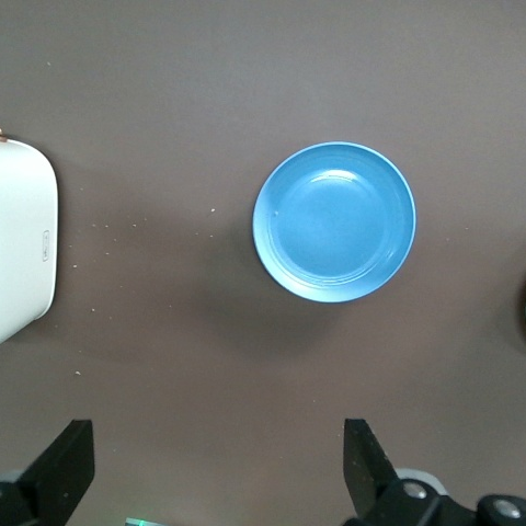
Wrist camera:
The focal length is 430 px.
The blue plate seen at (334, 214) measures 19.6 cm across.
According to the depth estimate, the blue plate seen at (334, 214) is 53.6 cm from the camera.
